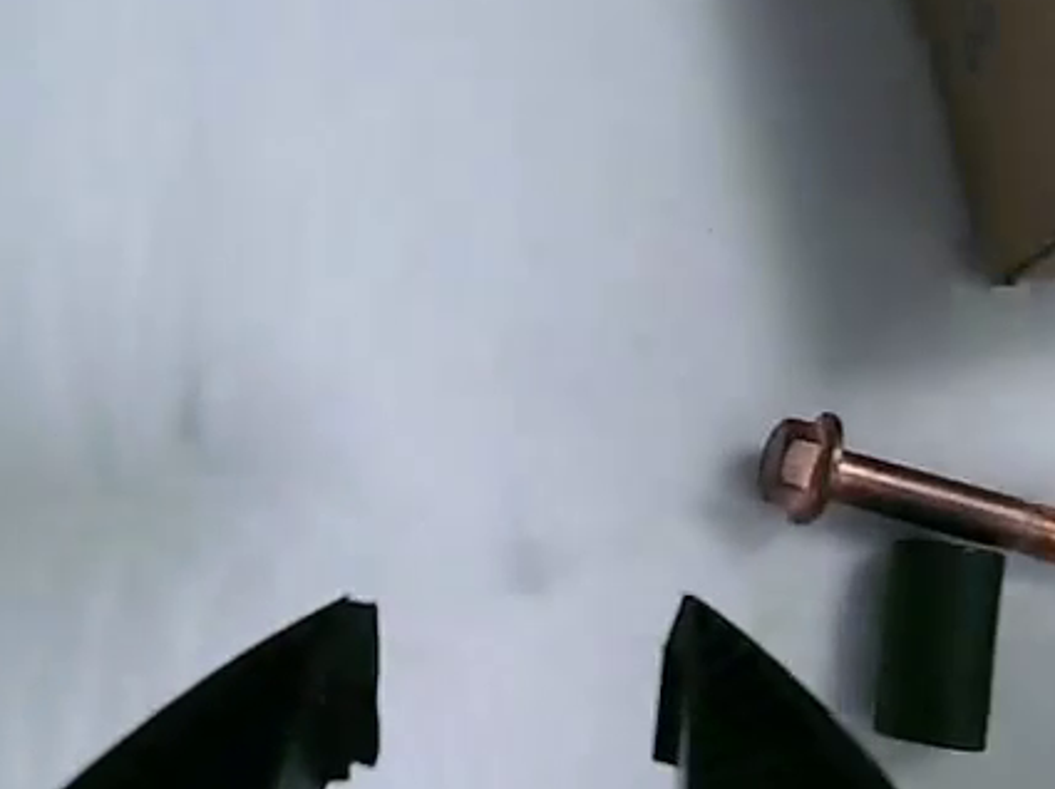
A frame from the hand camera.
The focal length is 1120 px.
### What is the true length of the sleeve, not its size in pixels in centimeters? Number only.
3.4

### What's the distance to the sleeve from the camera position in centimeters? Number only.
18.8

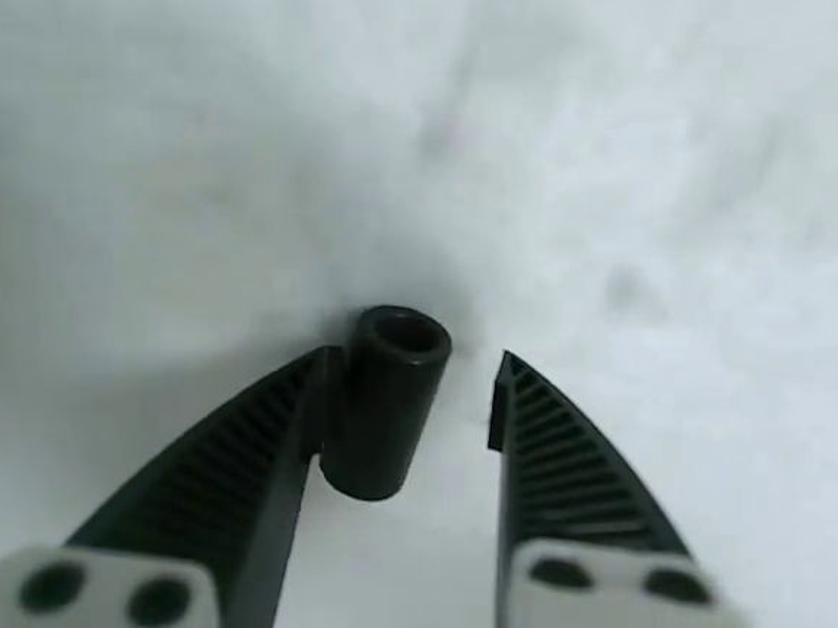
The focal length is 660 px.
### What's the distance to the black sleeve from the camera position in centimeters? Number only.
12.1

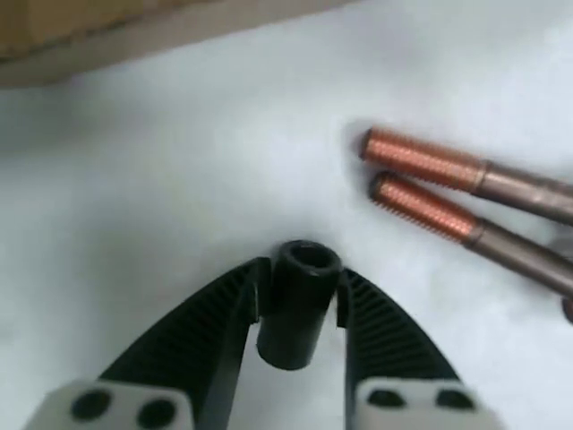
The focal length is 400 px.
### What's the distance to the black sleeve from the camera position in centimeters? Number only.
11.3

